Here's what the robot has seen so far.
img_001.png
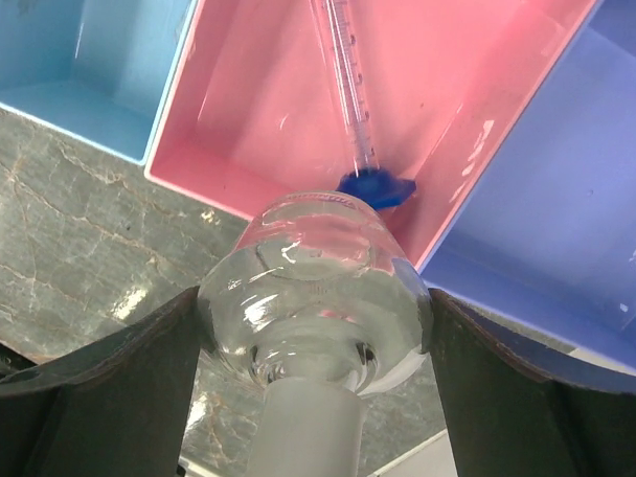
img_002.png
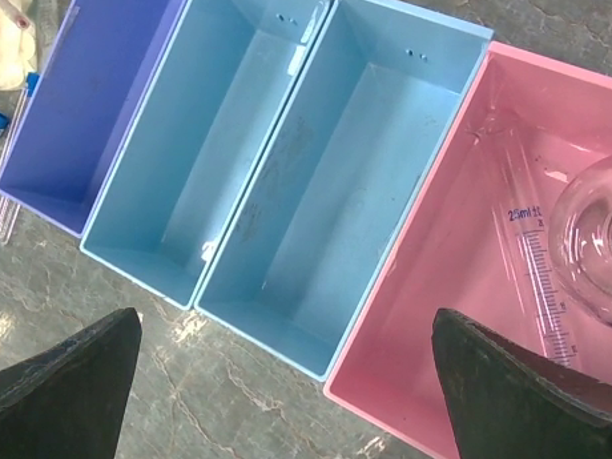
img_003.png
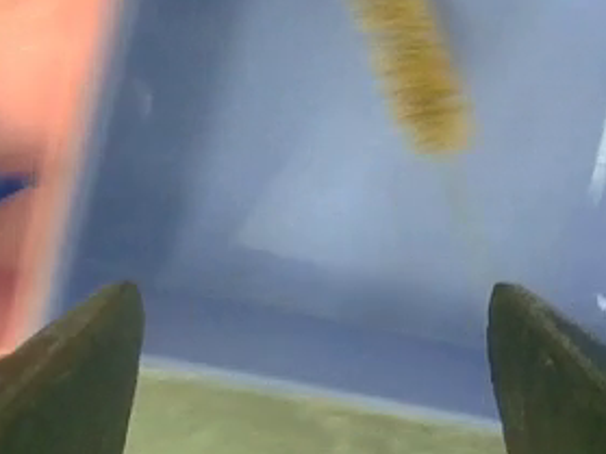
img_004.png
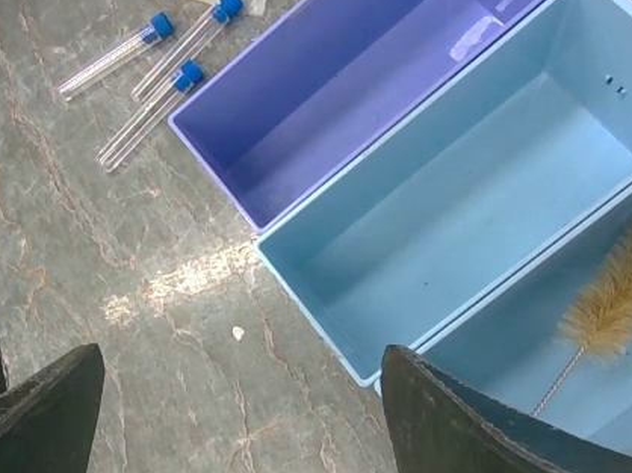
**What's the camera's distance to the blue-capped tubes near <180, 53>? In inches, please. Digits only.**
14.2

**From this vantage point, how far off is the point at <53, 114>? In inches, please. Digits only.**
14.6

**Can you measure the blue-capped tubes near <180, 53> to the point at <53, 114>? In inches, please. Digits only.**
3.6

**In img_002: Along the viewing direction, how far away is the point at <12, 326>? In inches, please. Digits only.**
14.7

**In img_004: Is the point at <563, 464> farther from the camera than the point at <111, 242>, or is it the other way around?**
point at <111, 242>

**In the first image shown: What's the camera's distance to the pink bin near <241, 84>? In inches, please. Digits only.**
9.6

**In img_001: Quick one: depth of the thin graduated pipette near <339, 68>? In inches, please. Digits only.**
9.2

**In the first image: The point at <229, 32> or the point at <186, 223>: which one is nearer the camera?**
point at <229, 32>

